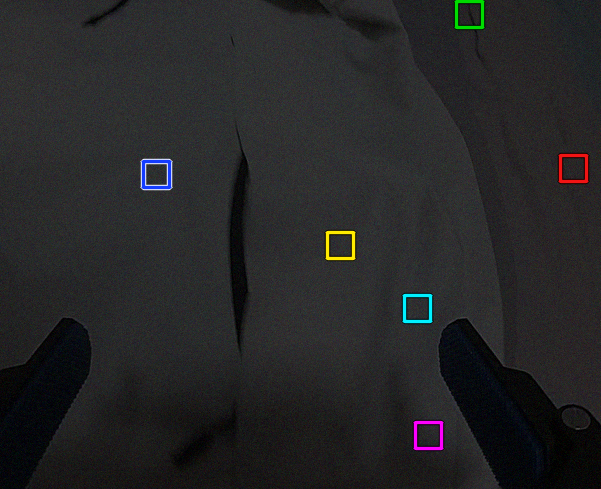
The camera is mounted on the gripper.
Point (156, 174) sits 229 millimetres from the camera.
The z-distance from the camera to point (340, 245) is 221 millimetres.
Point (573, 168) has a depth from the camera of 307 millimetres.
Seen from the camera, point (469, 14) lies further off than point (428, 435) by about 181 millimetres.
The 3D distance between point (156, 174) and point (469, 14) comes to 351 millimetres.
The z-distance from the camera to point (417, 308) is 214 millimetres.
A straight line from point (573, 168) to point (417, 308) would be 214 millimetres long.
